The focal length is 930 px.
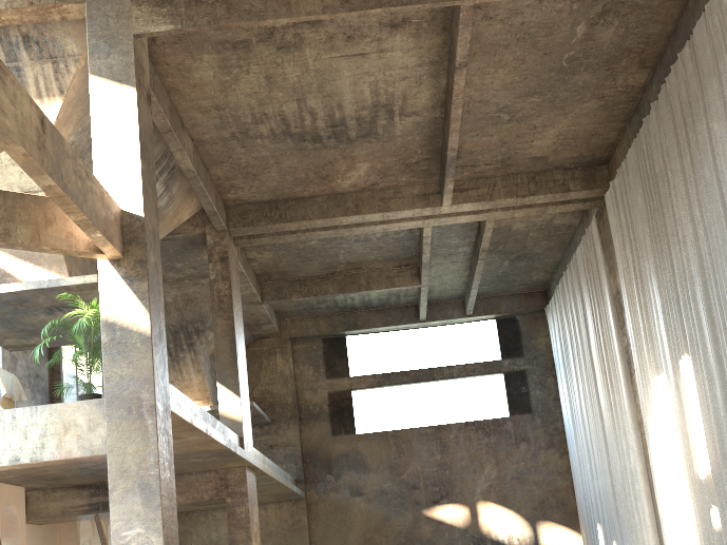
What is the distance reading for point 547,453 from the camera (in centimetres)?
2723

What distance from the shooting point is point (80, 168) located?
10552 mm

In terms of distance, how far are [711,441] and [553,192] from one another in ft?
23.2

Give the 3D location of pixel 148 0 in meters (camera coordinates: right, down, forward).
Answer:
(-2.84, -3.58, 12.93)

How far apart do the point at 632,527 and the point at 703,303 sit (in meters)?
7.54

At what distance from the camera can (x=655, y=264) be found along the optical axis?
53.7 ft

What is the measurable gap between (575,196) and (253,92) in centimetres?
772

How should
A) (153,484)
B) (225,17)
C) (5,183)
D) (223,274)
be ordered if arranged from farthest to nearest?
1. (223,274)
2. (5,183)
3. (225,17)
4. (153,484)

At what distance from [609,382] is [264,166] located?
8.98 m

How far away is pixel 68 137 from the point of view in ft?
46.7

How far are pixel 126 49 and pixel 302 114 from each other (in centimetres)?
429

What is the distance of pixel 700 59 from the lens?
44.4 ft

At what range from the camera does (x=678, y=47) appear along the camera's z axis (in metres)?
14.8

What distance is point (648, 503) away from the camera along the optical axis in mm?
18543

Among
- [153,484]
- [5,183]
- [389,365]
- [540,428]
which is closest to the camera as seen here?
[153,484]

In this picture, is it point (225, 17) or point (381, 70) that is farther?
point (381, 70)

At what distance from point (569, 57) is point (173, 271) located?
34.8 feet

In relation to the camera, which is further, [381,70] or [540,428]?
[540,428]

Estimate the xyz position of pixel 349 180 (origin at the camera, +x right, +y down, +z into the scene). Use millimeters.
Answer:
(-269, -1856, 19315)

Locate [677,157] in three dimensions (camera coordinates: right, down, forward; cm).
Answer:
(497, -181, 1466)

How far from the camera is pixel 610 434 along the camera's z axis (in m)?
21.0

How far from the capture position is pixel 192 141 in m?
17.0

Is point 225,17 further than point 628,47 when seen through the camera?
No
